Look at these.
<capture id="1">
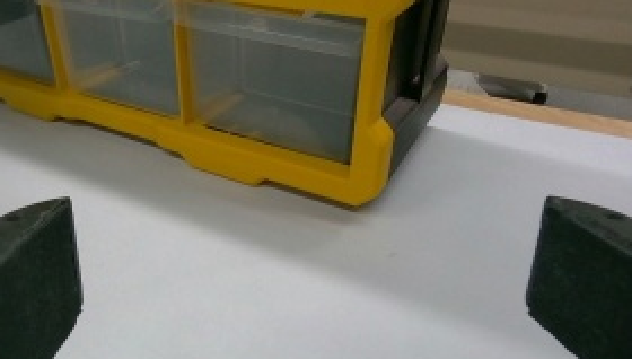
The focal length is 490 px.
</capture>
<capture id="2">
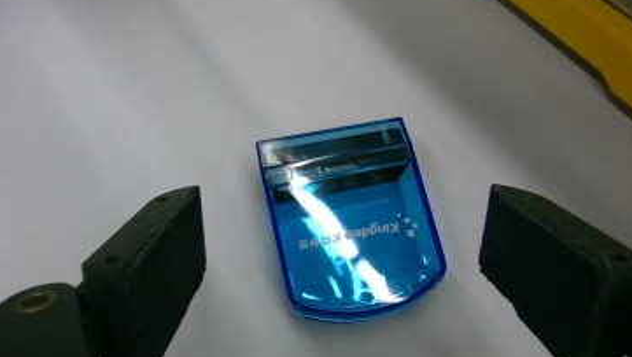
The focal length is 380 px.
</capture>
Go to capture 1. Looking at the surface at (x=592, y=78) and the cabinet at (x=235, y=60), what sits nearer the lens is the cabinet at (x=235, y=60).
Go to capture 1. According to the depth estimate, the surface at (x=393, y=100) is 278 mm from the camera.
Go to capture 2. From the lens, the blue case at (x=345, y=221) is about 113 mm away.
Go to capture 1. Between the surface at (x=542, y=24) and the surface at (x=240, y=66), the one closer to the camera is the surface at (x=240, y=66).
